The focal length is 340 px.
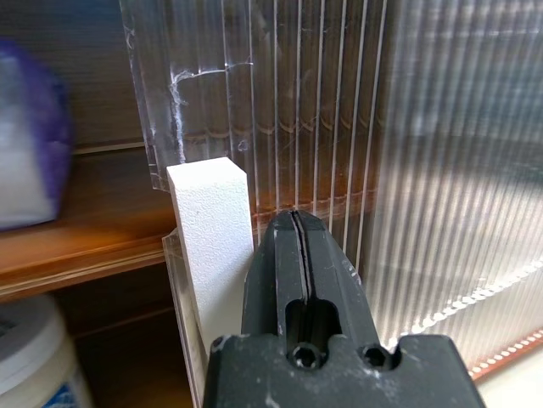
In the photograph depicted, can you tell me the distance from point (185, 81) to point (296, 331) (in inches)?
3.37

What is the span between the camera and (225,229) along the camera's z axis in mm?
91

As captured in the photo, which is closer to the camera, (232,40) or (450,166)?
(232,40)

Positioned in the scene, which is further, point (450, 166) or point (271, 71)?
point (450, 166)

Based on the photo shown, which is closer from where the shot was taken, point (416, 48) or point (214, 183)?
point (214, 183)

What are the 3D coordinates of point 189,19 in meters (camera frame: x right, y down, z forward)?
(-0.025, -0.058, 0.102)

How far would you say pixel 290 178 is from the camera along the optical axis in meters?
0.13

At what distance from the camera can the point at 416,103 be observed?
0.14 metres

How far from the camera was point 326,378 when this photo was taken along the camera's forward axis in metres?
0.06

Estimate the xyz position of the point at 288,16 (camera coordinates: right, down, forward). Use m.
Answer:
(0.006, -0.064, 0.111)

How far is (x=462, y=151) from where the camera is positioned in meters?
0.17

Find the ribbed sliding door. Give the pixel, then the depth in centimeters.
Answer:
(338, 127), 13.7 centimeters

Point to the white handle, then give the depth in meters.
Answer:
[212,238], 0.091 meters

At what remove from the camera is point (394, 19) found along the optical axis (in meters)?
0.12

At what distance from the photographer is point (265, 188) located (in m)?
0.12

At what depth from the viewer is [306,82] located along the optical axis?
128 mm

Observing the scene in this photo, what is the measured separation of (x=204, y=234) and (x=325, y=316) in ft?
0.13

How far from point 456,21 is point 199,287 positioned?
144mm
